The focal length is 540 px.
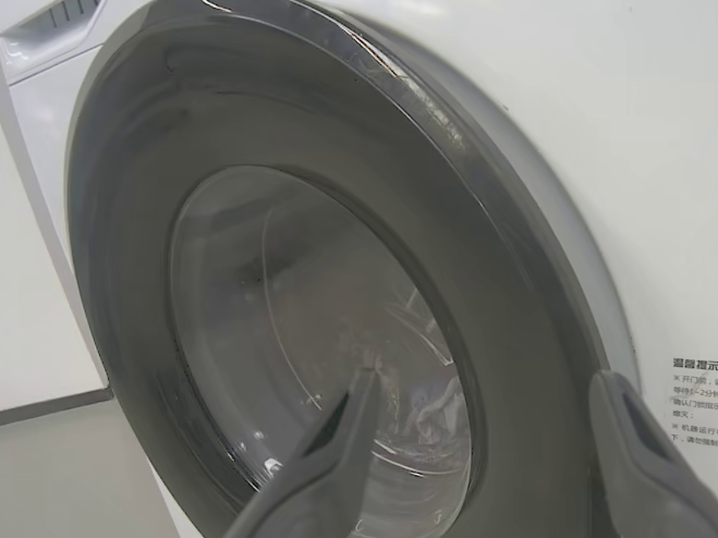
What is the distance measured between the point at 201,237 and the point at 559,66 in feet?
1.018

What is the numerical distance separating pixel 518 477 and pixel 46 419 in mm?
1714

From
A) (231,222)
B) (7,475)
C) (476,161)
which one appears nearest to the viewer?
(476,161)

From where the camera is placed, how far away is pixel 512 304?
0.720 feet

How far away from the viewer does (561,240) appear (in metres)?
0.225

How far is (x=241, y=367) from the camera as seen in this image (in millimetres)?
511

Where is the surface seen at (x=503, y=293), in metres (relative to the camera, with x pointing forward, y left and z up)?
(0.220, -0.061, -0.010)

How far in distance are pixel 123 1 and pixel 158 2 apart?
88 millimetres

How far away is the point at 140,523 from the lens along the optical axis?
105.5 cm

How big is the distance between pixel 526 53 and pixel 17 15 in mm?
420

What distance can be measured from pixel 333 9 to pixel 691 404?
254 millimetres

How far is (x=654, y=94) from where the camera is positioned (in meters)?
0.202

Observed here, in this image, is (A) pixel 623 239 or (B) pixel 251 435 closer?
(A) pixel 623 239

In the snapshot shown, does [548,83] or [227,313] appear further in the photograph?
[227,313]

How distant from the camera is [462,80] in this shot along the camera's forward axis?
250 mm

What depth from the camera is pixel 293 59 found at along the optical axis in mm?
257

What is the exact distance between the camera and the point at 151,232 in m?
0.441

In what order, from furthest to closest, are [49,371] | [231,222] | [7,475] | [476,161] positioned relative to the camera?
[49,371], [7,475], [231,222], [476,161]

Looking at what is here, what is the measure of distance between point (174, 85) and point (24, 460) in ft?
4.695

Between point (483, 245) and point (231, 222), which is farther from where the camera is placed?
point (231, 222)

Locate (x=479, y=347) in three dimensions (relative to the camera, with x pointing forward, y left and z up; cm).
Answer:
(24.5, -5.6, -3.7)

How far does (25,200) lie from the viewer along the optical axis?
1.566 metres

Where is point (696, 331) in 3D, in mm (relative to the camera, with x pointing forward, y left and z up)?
(218, -153, -28)
